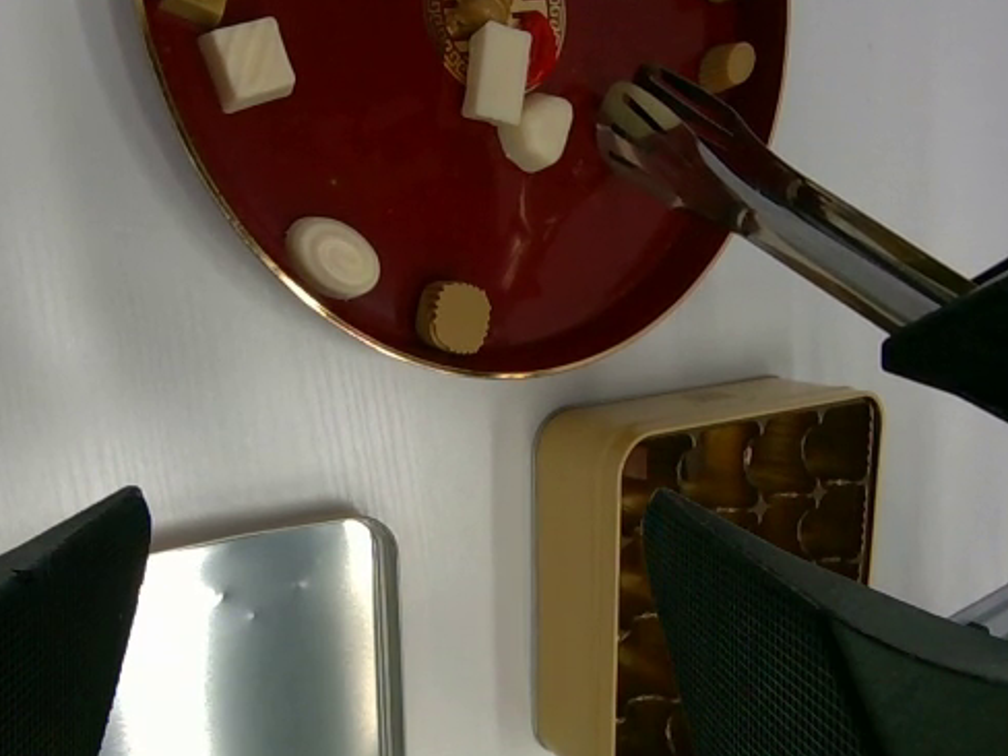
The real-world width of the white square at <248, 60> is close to 3 centimetres.
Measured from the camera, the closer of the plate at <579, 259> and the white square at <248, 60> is the white square.
